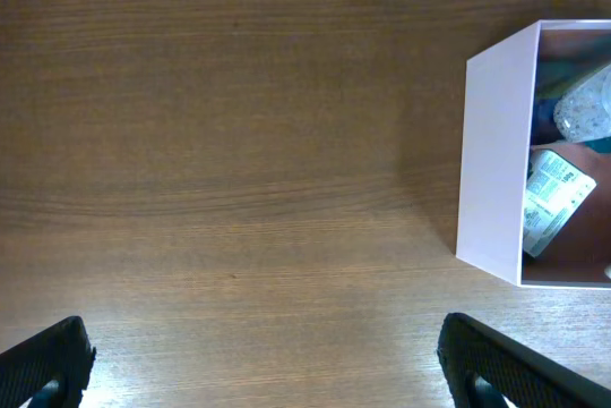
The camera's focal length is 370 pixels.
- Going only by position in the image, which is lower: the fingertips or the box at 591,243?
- The fingertips
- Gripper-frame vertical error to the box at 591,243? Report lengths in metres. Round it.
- 0.12 metres down
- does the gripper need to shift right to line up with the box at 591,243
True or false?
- True
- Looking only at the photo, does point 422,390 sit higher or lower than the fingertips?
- Lower
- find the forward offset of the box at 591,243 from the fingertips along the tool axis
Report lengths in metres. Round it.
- 0.23 metres
